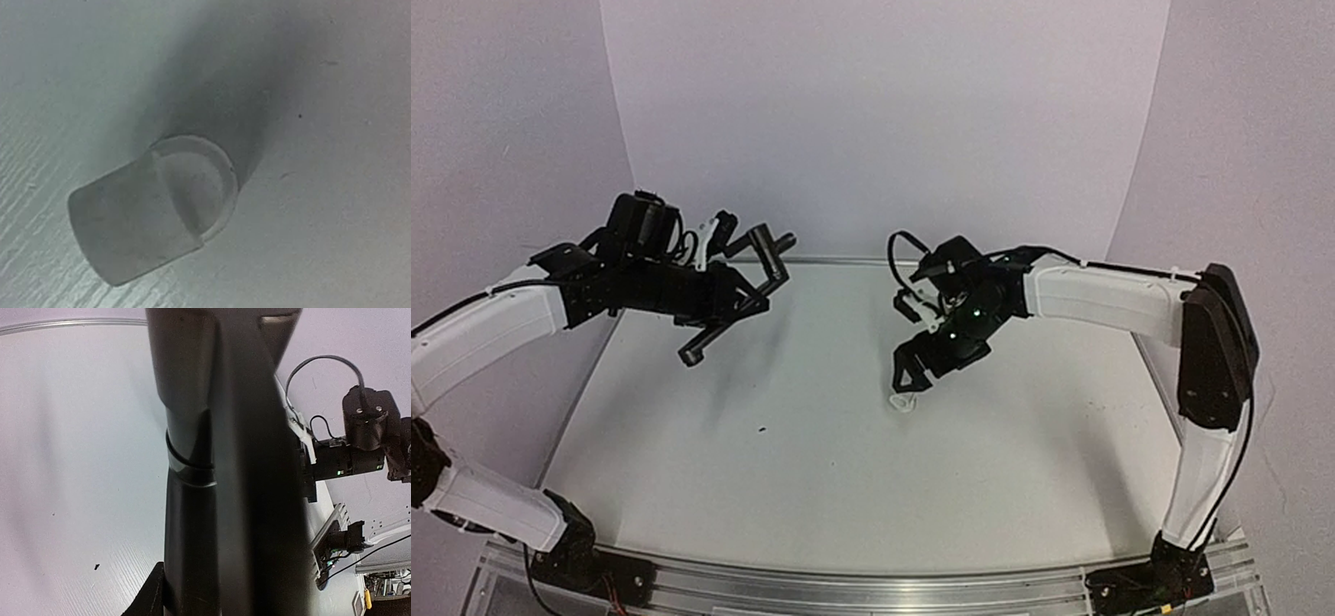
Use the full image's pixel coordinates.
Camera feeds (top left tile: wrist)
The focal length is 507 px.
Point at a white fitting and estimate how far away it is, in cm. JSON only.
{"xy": [153, 212], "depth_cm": 14.3}
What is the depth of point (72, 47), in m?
0.203
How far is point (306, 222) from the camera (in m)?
0.193
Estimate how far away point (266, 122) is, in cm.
19.4
